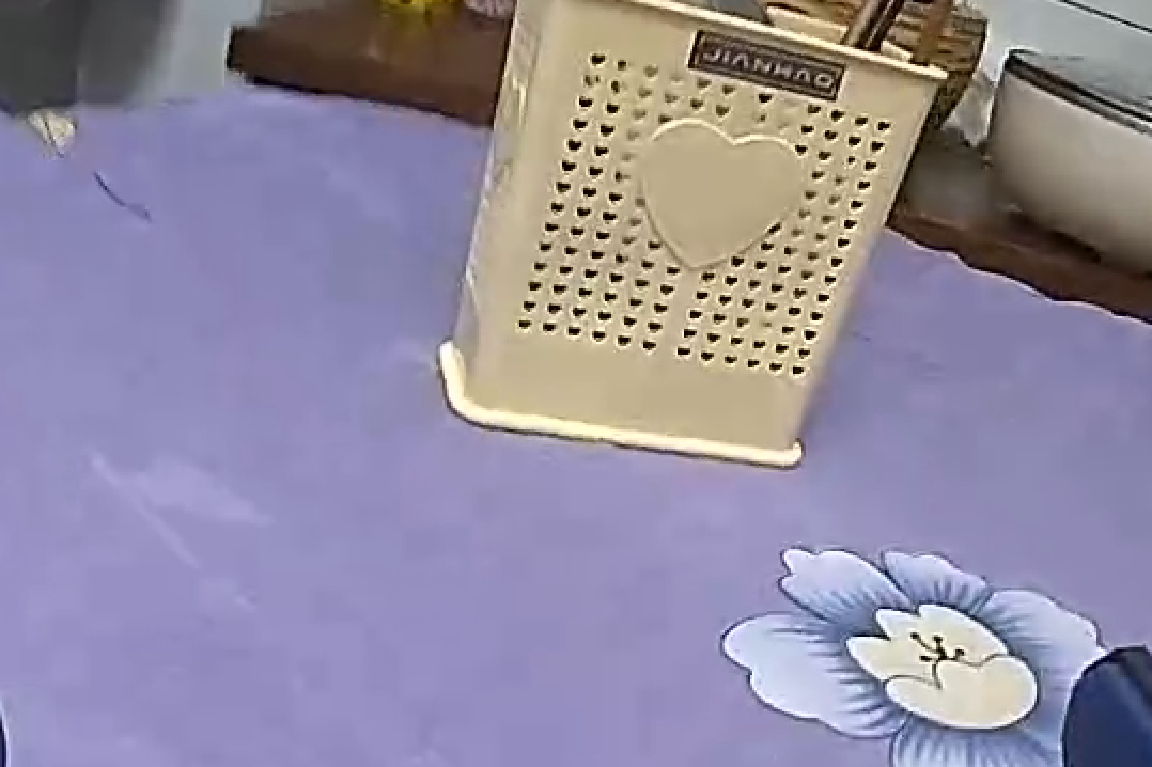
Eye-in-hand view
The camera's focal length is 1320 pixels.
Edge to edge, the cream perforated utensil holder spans 14 cm.
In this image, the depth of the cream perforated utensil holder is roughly 43 cm.
